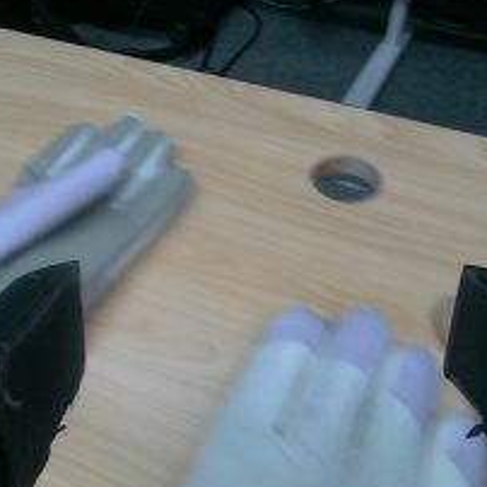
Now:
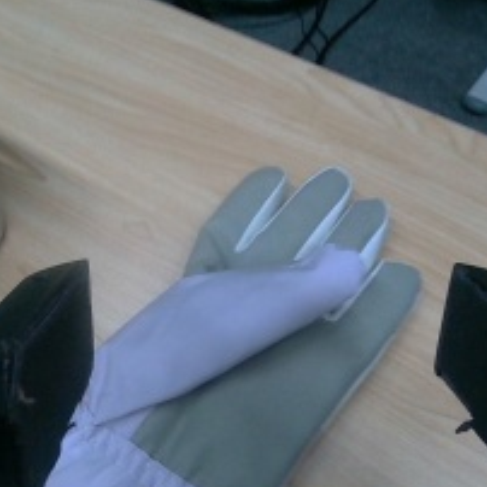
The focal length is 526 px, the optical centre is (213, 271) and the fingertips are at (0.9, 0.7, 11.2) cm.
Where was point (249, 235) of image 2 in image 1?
[59, 164]
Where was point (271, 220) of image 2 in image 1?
[77, 154]
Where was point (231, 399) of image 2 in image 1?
[36, 261]
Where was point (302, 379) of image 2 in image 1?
[90, 244]
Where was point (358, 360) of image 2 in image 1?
[134, 229]
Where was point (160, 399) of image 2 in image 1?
out of view
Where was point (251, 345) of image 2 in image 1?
[46, 222]
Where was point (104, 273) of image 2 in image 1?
out of view
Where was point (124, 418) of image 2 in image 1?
out of view
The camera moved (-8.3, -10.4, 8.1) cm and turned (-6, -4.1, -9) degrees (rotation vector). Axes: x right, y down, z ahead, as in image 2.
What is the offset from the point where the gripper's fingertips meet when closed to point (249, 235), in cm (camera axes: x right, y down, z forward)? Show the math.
Match in image 1: (59, 164)
Lens distortion: small
With the camera's turn undone = (59, 164) rotated by (6, 4.1, 9) degrees = (118, 87)
Shift in y = 87 − 235 = -148 px
Pixels from centre = 87 − 271 = -184 px
Depth = (focal length × move down − pixels from centre × move ahead) / shift = (526 × (-10.4) − (-184) × 8.1) / (-148) = (-5470.4 − (-1490.4)) / (-148) = -3980 / (-148) = 26.9 cm
Right of the camera = (x − centre x) × depth / focal length = (249 − 213) × 26.9 / 526 = 1.8 cm
Down from the camera = (y − centre y) × depth / focal length = (235 − 271) × 26.9 / 526 = -1.8 cm
From the fingertips = (right, down, depth) − fingertips = (1.8, -1.8, 26.9) − (0.9, 0.7, 11.2) = (0.9, -2.5, 15.7) cm
If I closed now, would that point be between the fingertips? no
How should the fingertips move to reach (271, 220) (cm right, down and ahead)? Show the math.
Match in image 1: (77, 154)
Lens distortion: small
With the camera's turn undone = (77, 154) rotated by (6, 4.1, 9) degrees = (137, 79)
Shift in y = 79 − 220 = -141 px
Pixels from centre = 79 − 271 = -192 px
Depth = (focal length × move down − pixels from centre × move ahead) / shift = (526 × (-10.4) − (-192) × 8.1) / (-141) = (-5470.4 − (-1555.2)) / (-141) = -3915.2 / (-141) = 27.8 cm
Right of the camera = (x − centre x) × depth / focal length = (271 − 213) × 27.8 / 526 = 3.1 cm
Down from the camera = (y − centre y) × depth / focal length = (220 − 271) × 27.8 / 526 = -2.7 cm
From the fingertips = (right, down, depth) − fingertips = (3.1, -2.7, 27.8) − (0.9, 0.7, 11.2) = (2.2, -3.4, 16.6) cm
If I closed now, would that point be between the fingertips? no
